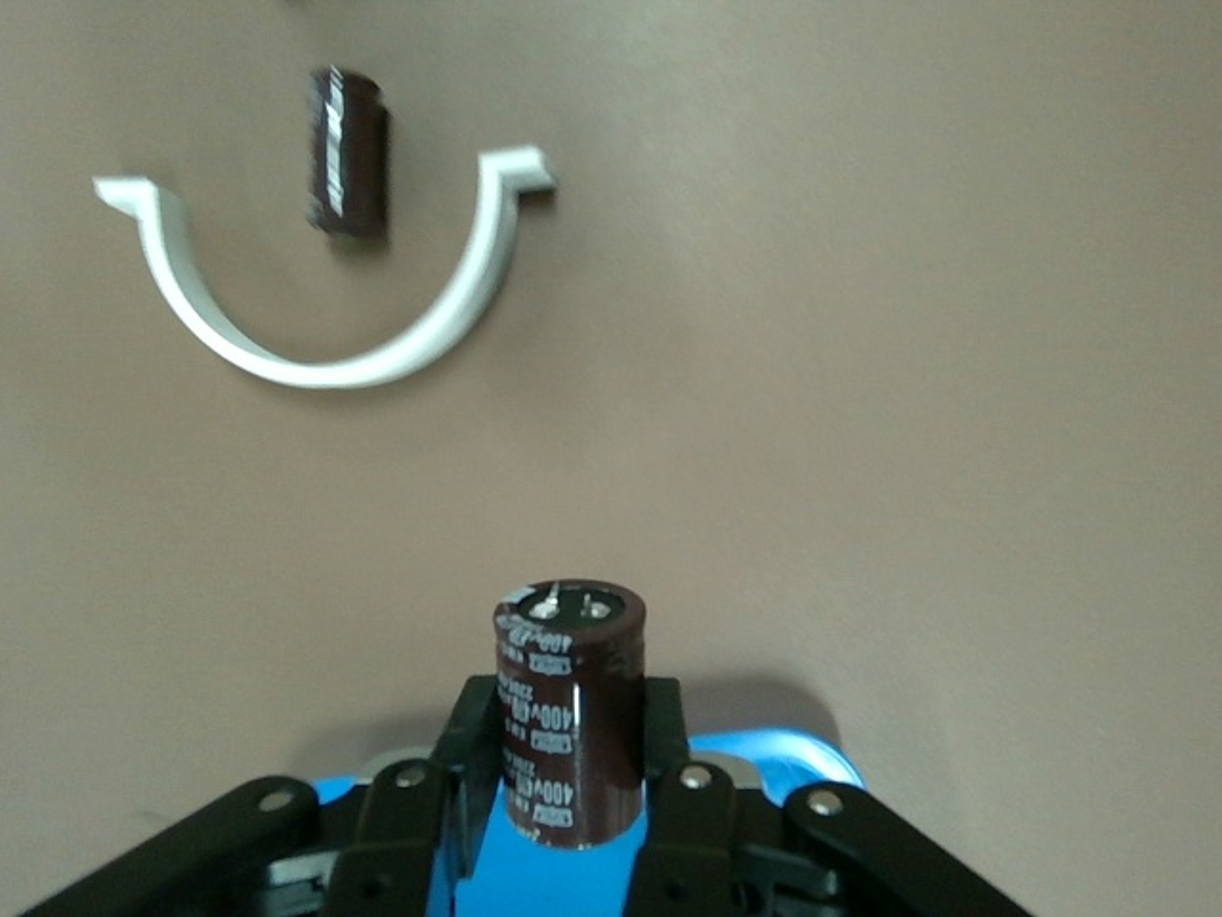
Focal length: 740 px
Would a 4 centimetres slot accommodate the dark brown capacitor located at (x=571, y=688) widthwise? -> Yes.
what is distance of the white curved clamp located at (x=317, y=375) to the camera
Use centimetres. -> 31.6 centimetres.
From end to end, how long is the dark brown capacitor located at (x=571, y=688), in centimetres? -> 5.1 centimetres.
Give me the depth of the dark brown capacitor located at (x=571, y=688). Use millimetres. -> 136 millimetres.
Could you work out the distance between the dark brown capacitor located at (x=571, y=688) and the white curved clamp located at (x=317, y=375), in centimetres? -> 23.0 centimetres.
